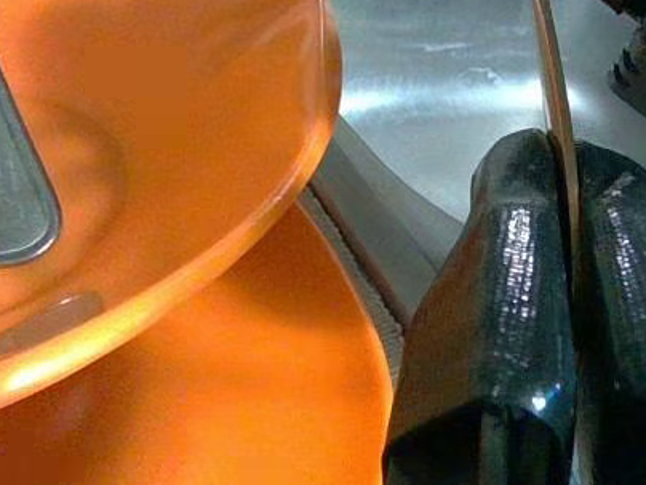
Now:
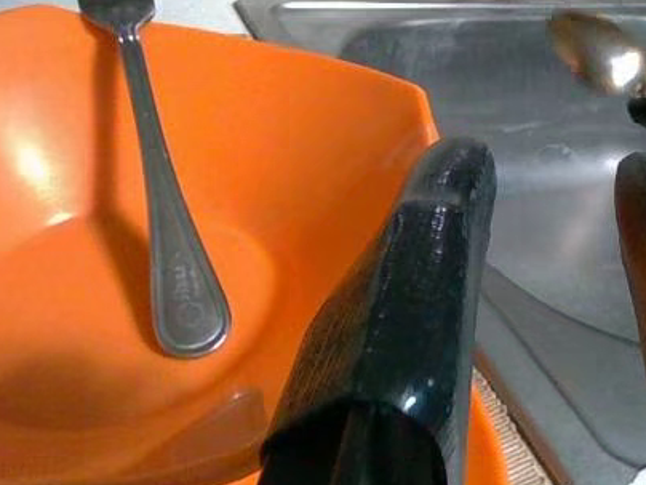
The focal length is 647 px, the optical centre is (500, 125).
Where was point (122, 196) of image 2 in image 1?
out of view
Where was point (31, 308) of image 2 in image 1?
out of view
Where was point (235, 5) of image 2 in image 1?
out of view
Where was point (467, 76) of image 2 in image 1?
out of view
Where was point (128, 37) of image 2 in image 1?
out of view
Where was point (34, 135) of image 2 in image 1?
out of view
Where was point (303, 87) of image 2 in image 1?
out of view
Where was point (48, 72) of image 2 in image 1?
out of view
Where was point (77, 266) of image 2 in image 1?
out of view
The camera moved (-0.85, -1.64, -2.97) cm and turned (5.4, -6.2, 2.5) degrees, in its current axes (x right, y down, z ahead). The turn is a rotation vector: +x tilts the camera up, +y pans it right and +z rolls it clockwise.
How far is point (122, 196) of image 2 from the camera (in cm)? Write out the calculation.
Same point in image 1: out of view, so can't triangulate
Estimated depth ≈ 23.7 cm
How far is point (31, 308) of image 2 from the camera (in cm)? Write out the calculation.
Same point in image 1: out of view, so can't triangulate
Estimated depth ≈ 20.2 cm
